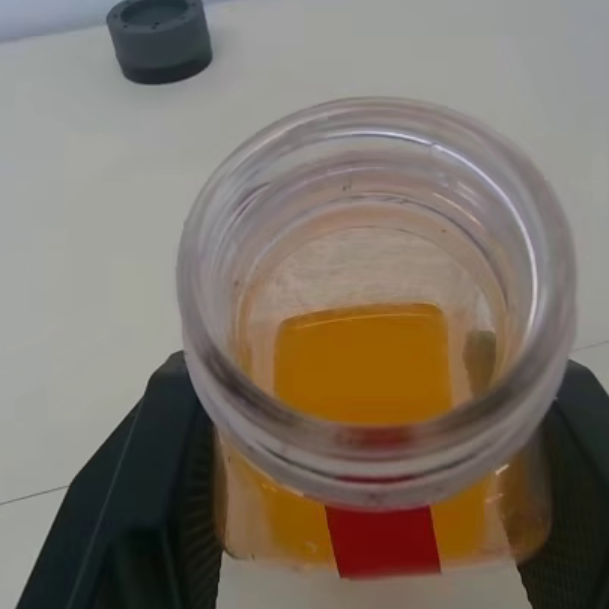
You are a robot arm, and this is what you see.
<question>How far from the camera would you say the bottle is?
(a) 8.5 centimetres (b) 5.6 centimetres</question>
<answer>a</answer>
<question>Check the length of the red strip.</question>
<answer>1.2 centimetres.</answer>
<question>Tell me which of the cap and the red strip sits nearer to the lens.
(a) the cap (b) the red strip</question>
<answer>b</answer>
